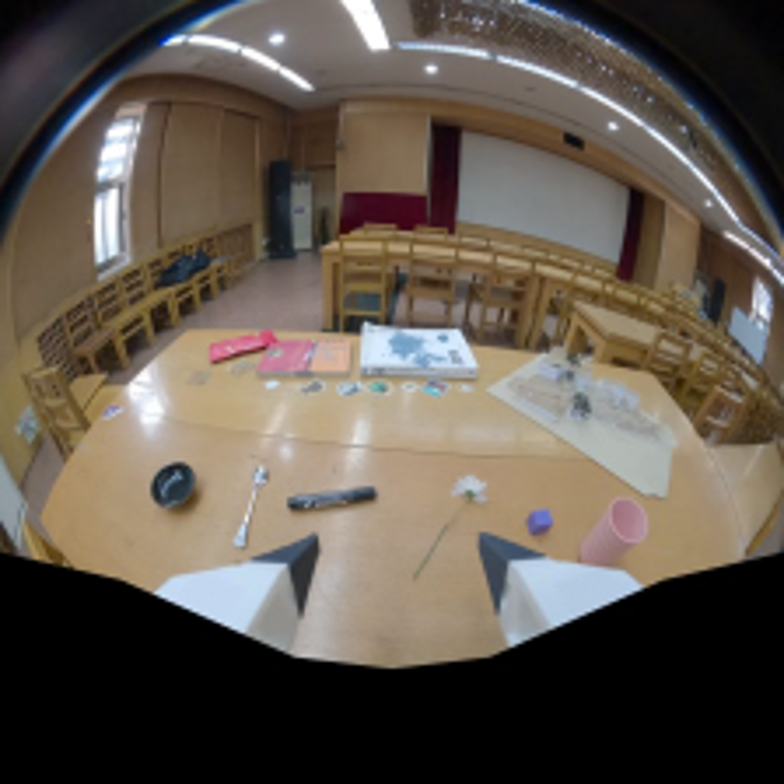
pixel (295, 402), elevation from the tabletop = 0.0 centimeters.
